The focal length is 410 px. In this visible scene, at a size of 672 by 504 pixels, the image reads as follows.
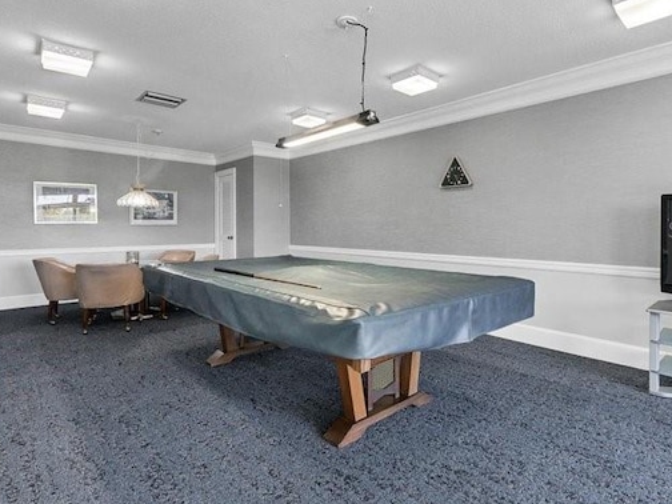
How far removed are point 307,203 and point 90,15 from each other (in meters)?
4.51

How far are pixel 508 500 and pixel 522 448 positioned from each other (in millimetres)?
485

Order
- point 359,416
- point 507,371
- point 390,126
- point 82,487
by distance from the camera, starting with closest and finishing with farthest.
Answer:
point 82,487, point 359,416, point 507,371, point 390,126

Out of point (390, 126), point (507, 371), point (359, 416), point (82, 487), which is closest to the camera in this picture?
point (82, 487)

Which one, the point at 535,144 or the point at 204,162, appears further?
the point at 204,162

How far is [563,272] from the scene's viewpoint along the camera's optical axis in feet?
12.8

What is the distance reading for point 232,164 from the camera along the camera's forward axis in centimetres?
742

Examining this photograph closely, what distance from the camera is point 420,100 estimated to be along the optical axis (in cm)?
447

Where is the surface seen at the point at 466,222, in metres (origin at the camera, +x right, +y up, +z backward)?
(1.51, 0.36, -4.66)

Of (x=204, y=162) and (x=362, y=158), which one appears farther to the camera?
(x=204, y=162)

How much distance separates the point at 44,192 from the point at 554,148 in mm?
6899

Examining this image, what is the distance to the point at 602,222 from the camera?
362 centimetres

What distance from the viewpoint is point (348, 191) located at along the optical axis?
6164mm

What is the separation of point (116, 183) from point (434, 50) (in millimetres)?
5759

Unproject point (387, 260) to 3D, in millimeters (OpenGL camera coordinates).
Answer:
(714, -108, -5598)

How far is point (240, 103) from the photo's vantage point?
4.64 m

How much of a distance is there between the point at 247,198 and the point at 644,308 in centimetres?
569

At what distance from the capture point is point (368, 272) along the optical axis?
3.42 m

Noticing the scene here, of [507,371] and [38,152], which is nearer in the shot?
[507,371]

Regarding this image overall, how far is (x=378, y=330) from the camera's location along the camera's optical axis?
5.85ft

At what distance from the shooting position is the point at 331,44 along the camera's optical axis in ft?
10.2

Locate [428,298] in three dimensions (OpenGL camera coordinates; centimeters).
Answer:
(50, -24, -217)

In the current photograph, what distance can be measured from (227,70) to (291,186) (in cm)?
369
